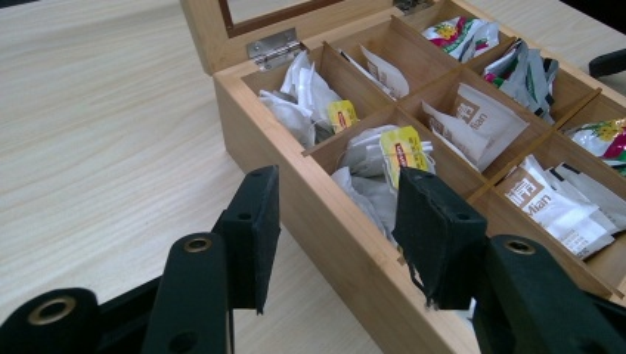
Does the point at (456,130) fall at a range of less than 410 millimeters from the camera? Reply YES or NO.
YES.
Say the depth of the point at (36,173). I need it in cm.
I'd say 22.8 centimeters.
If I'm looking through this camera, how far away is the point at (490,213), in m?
Looks like 0.174 meters.
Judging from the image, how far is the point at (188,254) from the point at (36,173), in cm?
It's about 23.8 centimeters.
